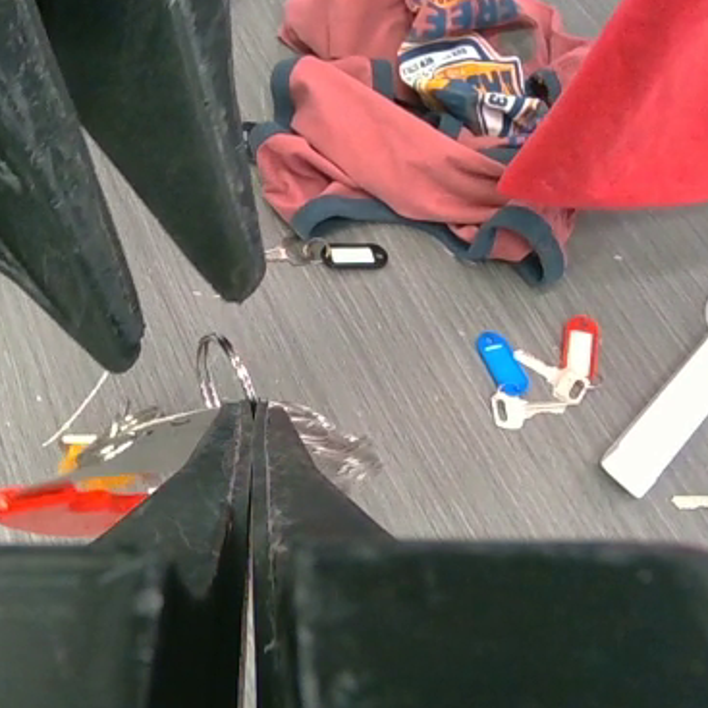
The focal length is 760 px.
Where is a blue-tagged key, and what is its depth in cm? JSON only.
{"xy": [494, 350], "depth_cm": 50.4}
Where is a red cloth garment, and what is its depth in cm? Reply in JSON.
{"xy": [421, 81], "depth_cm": 54.6}
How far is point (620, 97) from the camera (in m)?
0.352
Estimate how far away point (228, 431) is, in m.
0.125
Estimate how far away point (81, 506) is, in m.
0.181
